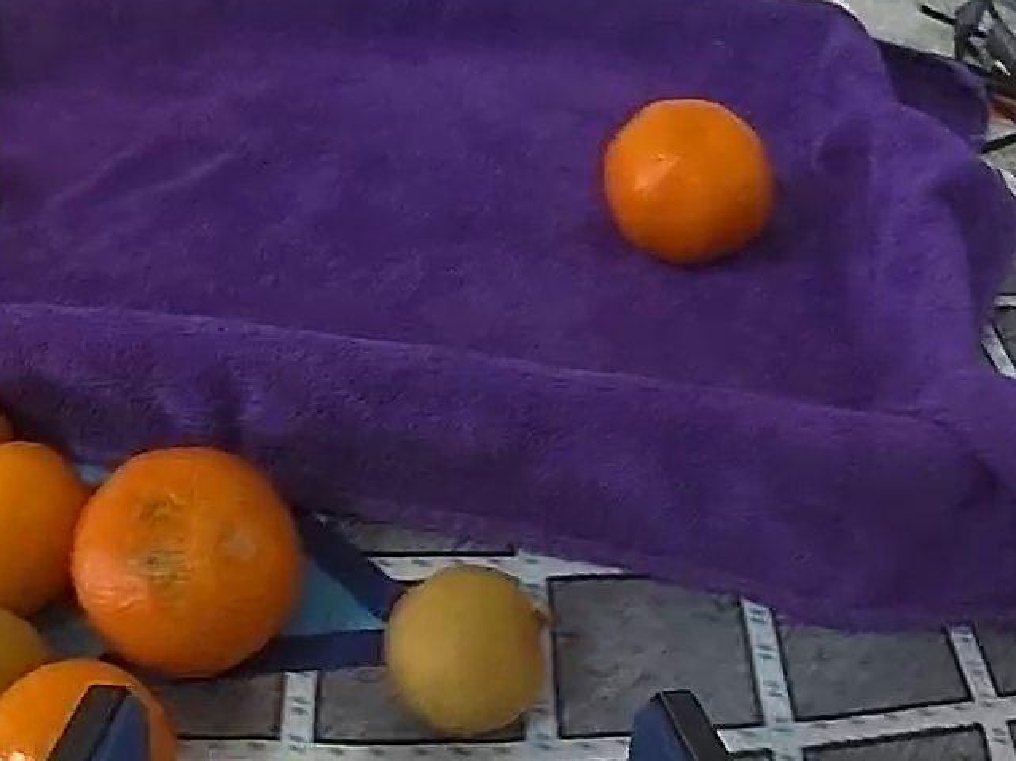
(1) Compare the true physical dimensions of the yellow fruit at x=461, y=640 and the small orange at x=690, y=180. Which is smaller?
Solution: the yellow fruit
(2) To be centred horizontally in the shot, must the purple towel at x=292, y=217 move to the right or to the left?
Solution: right
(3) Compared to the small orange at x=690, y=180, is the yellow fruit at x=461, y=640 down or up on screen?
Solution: down
